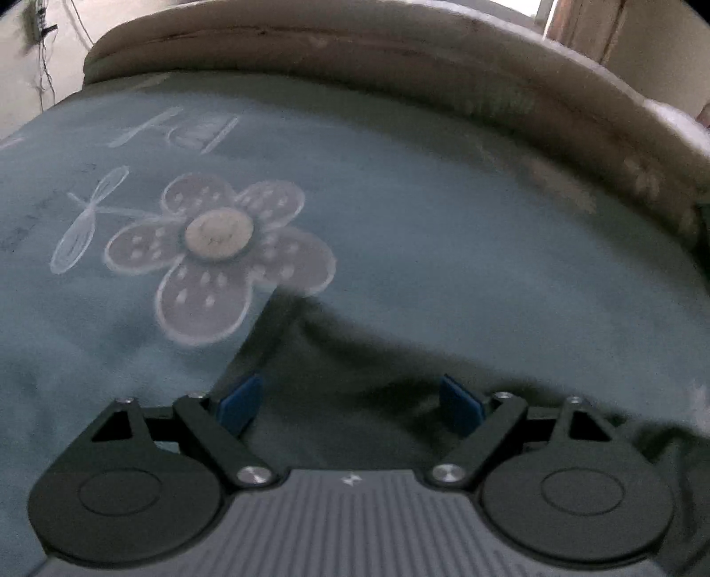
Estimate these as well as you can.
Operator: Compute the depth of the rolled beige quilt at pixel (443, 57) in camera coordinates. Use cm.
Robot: About 46.7 cm
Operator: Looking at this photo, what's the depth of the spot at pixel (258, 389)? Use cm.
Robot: About 13.4 cm
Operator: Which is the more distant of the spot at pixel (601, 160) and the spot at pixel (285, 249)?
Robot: The spot at pixel (601, 160)
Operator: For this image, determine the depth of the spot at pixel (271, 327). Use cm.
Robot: About 18.4 cm
